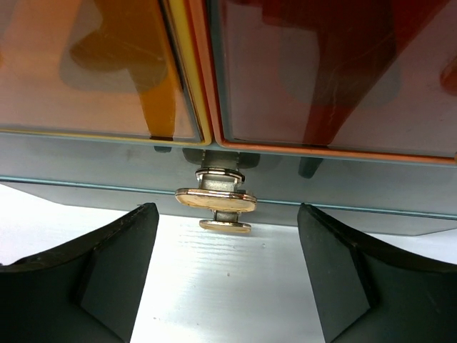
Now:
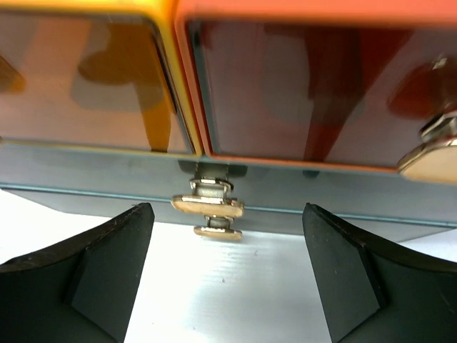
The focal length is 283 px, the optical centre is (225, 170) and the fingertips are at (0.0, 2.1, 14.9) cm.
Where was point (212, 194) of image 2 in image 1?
[221, 187]
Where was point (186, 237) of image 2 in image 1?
[191, 230]
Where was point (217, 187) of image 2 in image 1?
[227, 179]
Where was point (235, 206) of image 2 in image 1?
[248, 200]
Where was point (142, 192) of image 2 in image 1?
[144, 184]
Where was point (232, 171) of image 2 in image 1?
[243, 161]
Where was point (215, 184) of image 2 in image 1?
[224, 175]
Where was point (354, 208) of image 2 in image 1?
[374, 200]
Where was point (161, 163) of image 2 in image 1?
[163, 152]
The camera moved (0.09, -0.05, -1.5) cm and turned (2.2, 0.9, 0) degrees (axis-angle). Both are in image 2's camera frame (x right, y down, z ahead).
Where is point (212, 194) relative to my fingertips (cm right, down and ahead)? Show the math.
Same point in image 1: (221, 187)
Lens distortion: small
Corrected for the turn = (221, 187) rotated by (-2.2, -0.9, 0) degrees = (217, 198)
Shift in x = 217 - 212 = 5 px, too small to triangulate
Depth ≈ 14.8 cm
Right of the camera = (x - centre x) * depth / focal length = (212 - 225) * 14.8 / 283 = -0.7 cm
Down from the camera = (y - centre y) * depth / focal length = (194 - 170) * 14.8 / 283 = 1.3 cm
From the fingertips = (right, down, depth) - fingertips = (-0.7, 1.3, 14.8) - (0.0, 2.1, 14.9) = (-0.7, -0.8, -0.1) cm
Is that point where the fingertips would close? maybe
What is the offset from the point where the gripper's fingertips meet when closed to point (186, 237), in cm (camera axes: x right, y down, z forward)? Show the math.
Same point in image 1: (191, 230)
Lens distortion: small
Corrected for the turn = (191, 230) rotated by (-2.2, -0.9, 0) degrees = (186, 242)
Shift in y = 242 - 237 = 5 px, too small to triangulate
Depth ≈ 26.6 cm
Right of the camera = (x - centre x) * depth / focal length = (186 - 225) * 26.6 / 283 = -3.7 cm
Down from the camera = (y - centre y) * depth / focal length = (237 - 170) * 26.6 / 283 = 6.3 cm
From the fingertips = (right, down, depth) - fingertips = (-3.7, 6.3, 26.6) - (0.0, 2.1, 14.9) = (-3.7, 4.2, 11.7) cm
Is that point where the fingertips would close? no
